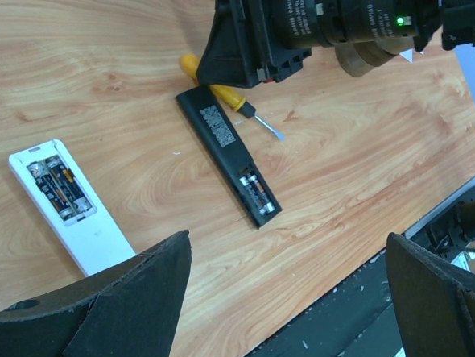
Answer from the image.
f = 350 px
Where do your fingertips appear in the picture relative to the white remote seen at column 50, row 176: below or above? In the picture, the fingertips are below the white remote seen at column 50, row 176.
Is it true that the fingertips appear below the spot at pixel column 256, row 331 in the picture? No.
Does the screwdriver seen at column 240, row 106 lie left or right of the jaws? left
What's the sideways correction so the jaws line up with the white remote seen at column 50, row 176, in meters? Estimate: 0.172 m left.
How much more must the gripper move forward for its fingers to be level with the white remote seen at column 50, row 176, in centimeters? Something like 8.6 cm.
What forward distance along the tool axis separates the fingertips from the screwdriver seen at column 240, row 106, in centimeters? About 22.0 cm, forward only.
